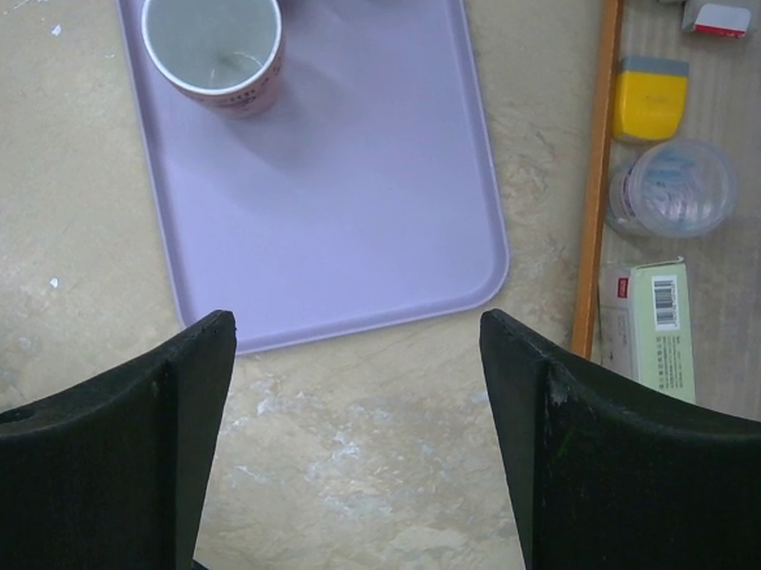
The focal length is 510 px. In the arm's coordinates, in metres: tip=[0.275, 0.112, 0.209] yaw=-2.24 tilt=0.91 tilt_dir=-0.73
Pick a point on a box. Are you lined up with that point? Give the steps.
Box: pixel (645, 310)
Where the gripper would land if it went straight down: (339, 291)
Gap right in the picture: about 0.181 m
Gap up in the picture: about -0.011 m
Picture right, in the arm's axes = (cos(yaw), sin(yaw)) = (cos(-2.24), sin(-2.24)) = (-0.620, -0.784)
Picture up, in the arm's axes = (-sin(yaw), cos(yaw)) = (0.784, -0.620)
Move = gap right * picture right + gap up * picture up = 0.181 * (-0.620, -0.784) + (-0.011) * (0.784, -0.620) = (-0.121, -0.135) m
Goal = tip + move = (0.275, 0.112) + (-0.121, -0.135) = (0.154, -0.023) m
Distance to move = sqrt((-0.121)^2 + (-0.135)^2) = 0.181 m
Lined up (within 0.02 m)? 0.181 >= 0.02, so no
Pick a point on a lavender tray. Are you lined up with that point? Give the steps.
Lavender tray: pixel (336, 212)
Where the gripper would land if it went straight down: (339, 291)
Gap right in the picture: about -0.002 m
Gap up in the picture: about 0.053 m
Picture right, in the arm's axes = (cos(yaw), sin(yaw)) = (cos(-2.24), sin(-2.24)) = (-0.620, -0.784)
Picture up, in the arm's axes = (-sin(yaw), cos(yaw)) = (0.784, -0.620)
Move = gap right * picture right + gap up * picture up = -0.002 * (-0.620, -0.784) + 0.053 * (0.784, -0.620) = (0.043, -0.031) m
Goal = tip + move = (0.275, 0.112) + (0.043, -0.031) = (0.318, 0.081) m
Distance to move = sqrt(0.043^2 + (-0.031)^2) = 0.053 m
Lined up (within 0.02 m)? 0.053 >= 0.02, so no
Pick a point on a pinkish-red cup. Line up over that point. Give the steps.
Pinkish-red cup: pixel (212, 22)
Where the gripper would land if it went straight down: (339, 291)
Gap right in the picture: about -0.076 m
Gap up in the picture: about 0.161 m
Picture right, in the arm's axes = (cos(yaw), sin(yaw)) = (cos(-2.24), sin(-2.24)) = (-0.620, -0.784)
Picture up, in the arm's axes = (-sin(yaw), cos(yaw)) = (0.784, -0.620)
Move = gap right * picture right + gap up * picture up = -0.076 * (-0.620, -0.784) + 0.161 * (0.784, -0.620) = (0.173, -0.040) m
Goal = tip + move = (0.275, 0.112) + (0.173, -0.040) = (0.448, 0.072) m
Distance to move = sqrt(0.173^2 + (-0.040)^2) = 0.178 m
Lined up before moving (within 0.02 m)? 0.178 >= 0.02, so no
